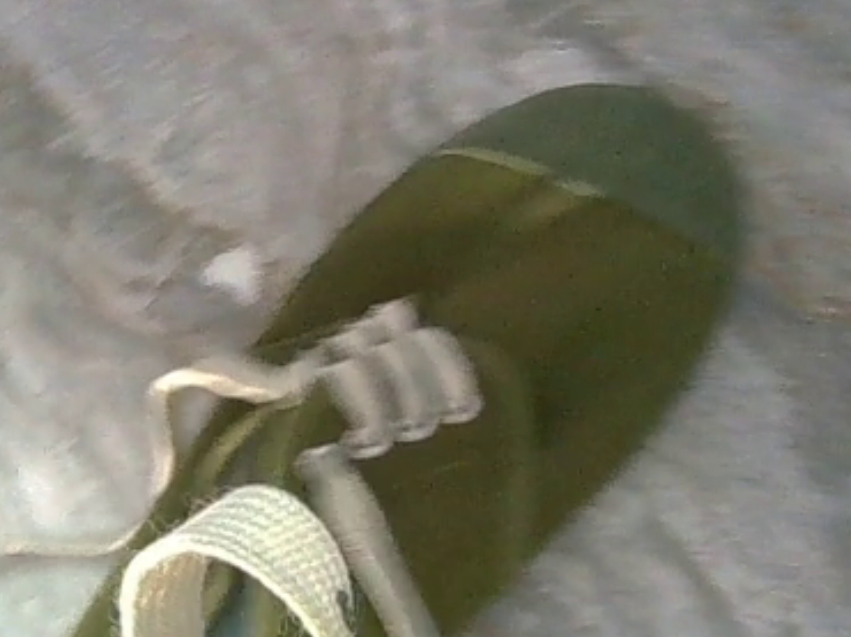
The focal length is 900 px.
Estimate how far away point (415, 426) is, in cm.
20.4
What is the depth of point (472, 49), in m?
0.300
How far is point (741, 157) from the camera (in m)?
0.266
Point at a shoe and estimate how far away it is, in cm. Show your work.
Location: (491, 339)
Opposite edges: (257, 343), (484, 606)
Size in pixels = sqrt((484 - 257)^2 + (606 - 343)^2) = 347 px
True size ≈ 9.0 cm
Depth = focal length * true size / size in pixels = 900 * 9.0 / 347 = 23.3 cm
